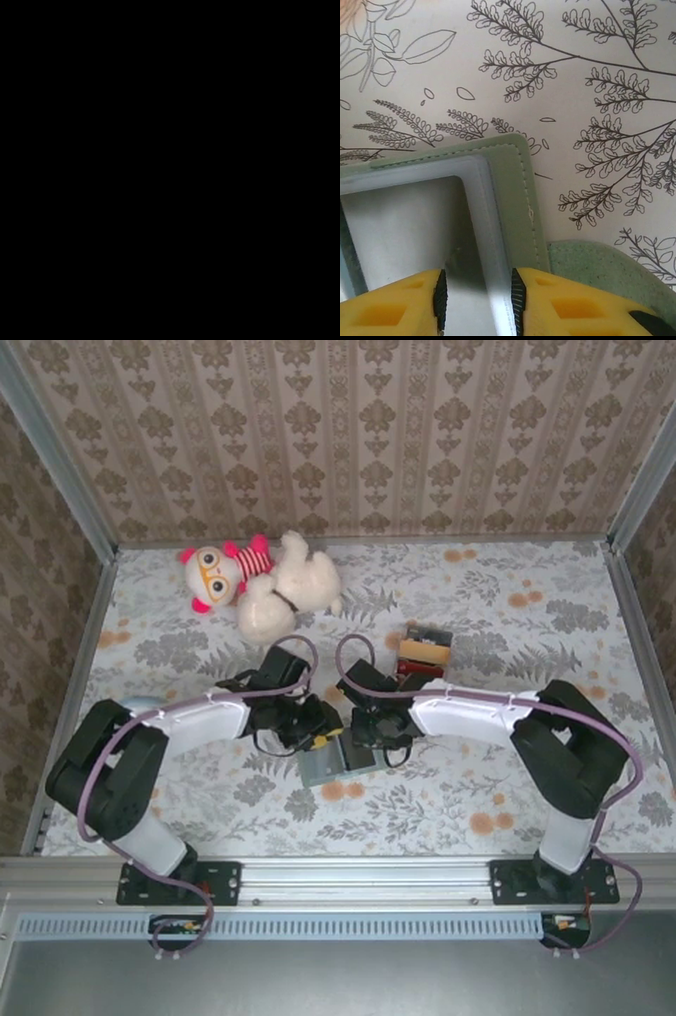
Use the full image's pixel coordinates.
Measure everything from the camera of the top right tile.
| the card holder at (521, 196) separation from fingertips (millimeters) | 31 |
